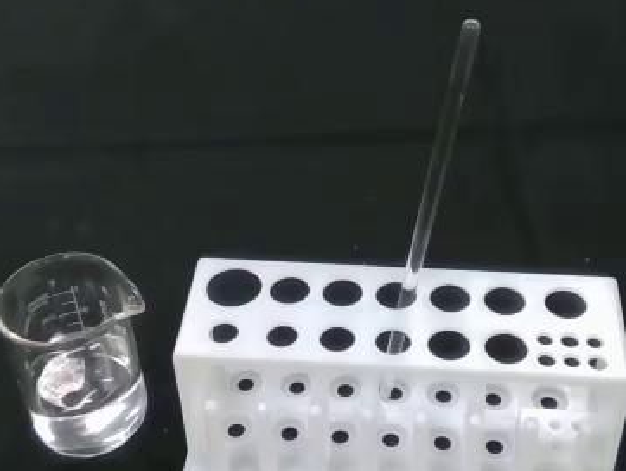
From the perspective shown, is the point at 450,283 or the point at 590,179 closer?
the point at 450,283

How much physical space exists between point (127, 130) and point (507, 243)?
308mm

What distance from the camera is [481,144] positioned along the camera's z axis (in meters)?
0.797

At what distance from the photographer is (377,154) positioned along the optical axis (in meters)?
0.792

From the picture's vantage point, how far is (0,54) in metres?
0.901

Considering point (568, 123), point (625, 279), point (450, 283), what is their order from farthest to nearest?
point (568, 123), point (625, 279), point (450, 283)

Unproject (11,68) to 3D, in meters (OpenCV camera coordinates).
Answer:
(-0.253, -0.140, 0.885)

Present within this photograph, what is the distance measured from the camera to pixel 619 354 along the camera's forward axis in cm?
52.9

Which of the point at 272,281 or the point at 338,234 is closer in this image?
the point at 272,281

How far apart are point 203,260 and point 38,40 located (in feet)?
1.360

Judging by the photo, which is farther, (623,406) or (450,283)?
(450,283)

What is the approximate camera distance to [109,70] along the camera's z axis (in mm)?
882

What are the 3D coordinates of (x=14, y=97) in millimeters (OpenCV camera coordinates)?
(-241, -112, 854)

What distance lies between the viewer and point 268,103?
0.842 meters

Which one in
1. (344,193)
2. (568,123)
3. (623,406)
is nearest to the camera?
(623,406)

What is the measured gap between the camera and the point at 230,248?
2.369 feet

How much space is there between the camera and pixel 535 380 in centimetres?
52.3

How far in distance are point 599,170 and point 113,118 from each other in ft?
1.230

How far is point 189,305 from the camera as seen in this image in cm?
56.3

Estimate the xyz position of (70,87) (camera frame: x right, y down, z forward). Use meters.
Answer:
(-0.199, -0.122, 0.865)

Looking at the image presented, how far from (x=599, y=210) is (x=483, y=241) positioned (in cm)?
8.9

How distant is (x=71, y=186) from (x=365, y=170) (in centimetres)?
21.6

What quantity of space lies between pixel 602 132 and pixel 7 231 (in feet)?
1.458
